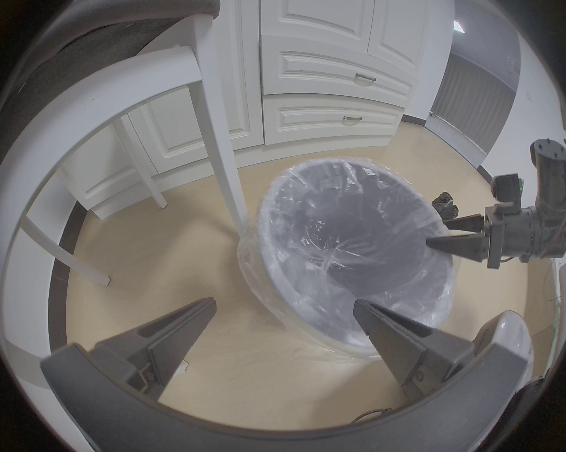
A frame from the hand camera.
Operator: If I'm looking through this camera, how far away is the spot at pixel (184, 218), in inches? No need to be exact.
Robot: Roughly 17in.
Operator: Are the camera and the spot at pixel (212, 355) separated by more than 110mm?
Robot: yes
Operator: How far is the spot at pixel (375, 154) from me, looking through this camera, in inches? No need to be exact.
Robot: 27in or so.
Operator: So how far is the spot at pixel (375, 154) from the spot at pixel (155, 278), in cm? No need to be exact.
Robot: Approximately 106cm.
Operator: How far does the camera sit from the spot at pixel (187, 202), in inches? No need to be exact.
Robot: It's 19in away.
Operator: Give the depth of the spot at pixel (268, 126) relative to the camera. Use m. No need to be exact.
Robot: I'd estimate 0.48m.
